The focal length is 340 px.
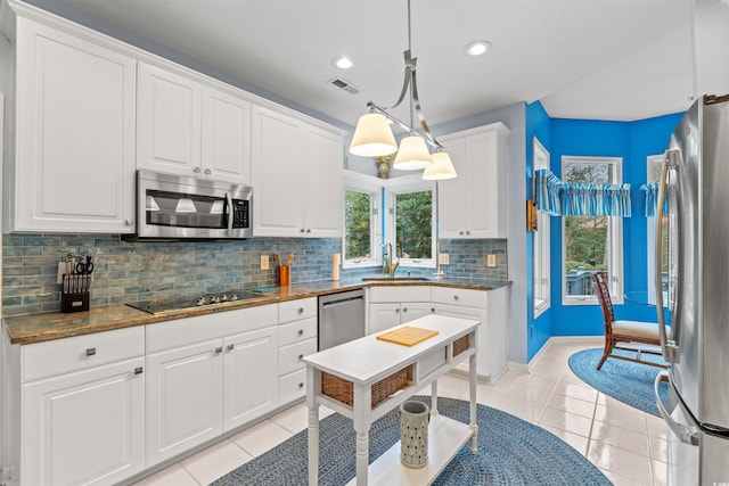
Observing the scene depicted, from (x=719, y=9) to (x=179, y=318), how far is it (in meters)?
3.36

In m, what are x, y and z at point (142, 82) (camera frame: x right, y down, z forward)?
(-1.42, -1.03, 2.20)

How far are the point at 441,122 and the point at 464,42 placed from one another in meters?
1.69

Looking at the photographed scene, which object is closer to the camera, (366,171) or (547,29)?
(547,29)

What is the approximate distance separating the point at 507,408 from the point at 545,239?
2554mm

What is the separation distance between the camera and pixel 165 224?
2.29 meters

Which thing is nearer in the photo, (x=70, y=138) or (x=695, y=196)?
(x=695, y=196)

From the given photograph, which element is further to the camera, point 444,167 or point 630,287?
point 630,287

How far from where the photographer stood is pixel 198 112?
249 centimetres

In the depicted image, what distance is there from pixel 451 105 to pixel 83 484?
4.14 metres

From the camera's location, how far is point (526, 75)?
122 inches

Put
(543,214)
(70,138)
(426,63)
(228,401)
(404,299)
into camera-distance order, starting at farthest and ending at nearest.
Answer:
(543,214) > (404,299) > (426,63) > (228,401) > (70,138)

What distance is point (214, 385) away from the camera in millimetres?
2248

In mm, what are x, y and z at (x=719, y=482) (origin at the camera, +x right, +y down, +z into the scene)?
(1299, 876, 1255)

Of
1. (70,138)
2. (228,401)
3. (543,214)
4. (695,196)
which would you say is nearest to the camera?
(695,196)

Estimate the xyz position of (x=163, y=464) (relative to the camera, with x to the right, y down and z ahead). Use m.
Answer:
(-1.20, 1.33, 2.04)

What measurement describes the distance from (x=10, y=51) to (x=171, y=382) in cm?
211

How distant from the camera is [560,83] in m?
3.25

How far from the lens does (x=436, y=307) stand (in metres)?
3.59

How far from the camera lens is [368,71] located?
3010 millimetres

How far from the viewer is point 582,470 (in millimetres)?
2068

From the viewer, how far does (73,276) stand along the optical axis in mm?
2061

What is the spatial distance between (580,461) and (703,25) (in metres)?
2.56
